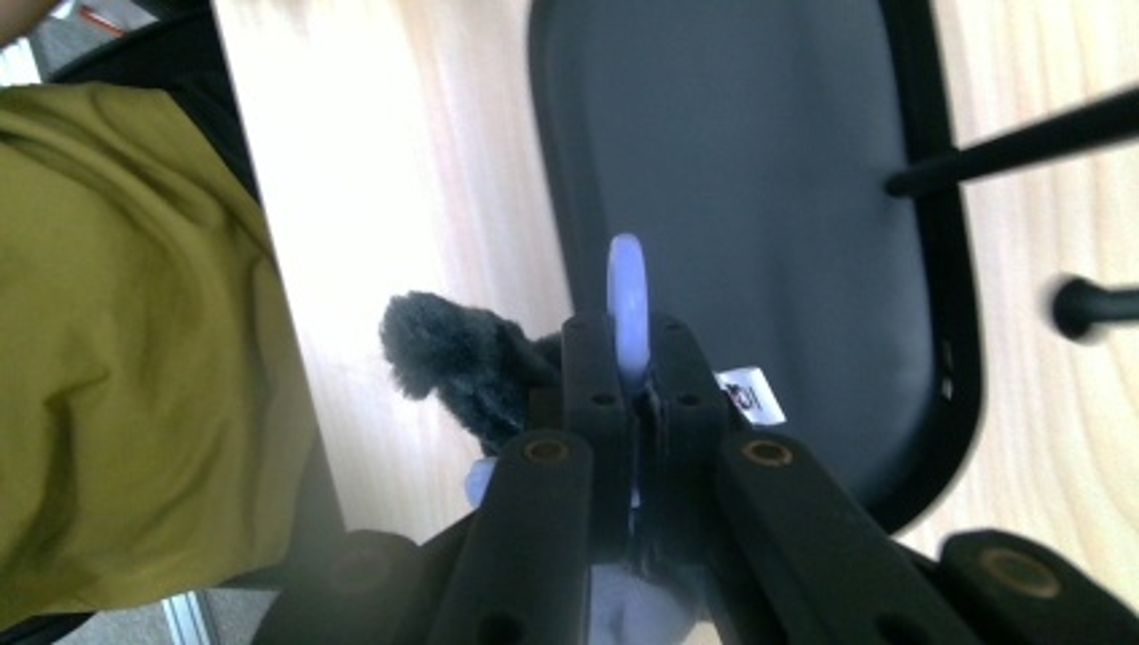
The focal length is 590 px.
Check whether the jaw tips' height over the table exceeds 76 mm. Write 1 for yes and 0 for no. 1
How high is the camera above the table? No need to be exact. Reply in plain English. It's 275 mm up.
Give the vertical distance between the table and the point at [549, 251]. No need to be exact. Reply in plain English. It's 0 mm up.
